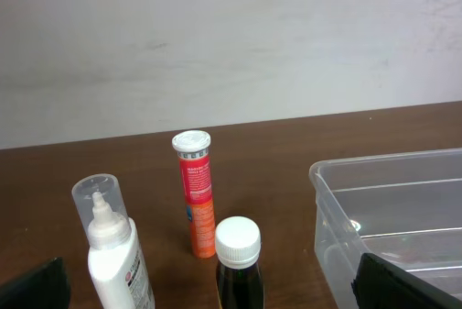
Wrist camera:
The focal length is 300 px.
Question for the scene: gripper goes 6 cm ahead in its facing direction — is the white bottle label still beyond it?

yep

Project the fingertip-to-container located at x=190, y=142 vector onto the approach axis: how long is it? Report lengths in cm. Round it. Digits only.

17

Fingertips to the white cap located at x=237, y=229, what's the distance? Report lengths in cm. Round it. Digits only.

10

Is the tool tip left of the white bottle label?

nope

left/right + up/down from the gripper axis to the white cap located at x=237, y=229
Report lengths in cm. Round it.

1 to the right; 5 down

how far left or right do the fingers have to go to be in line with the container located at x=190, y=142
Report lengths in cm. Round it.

2 to the left

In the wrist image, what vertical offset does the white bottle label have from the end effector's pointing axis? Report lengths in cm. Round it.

10 down

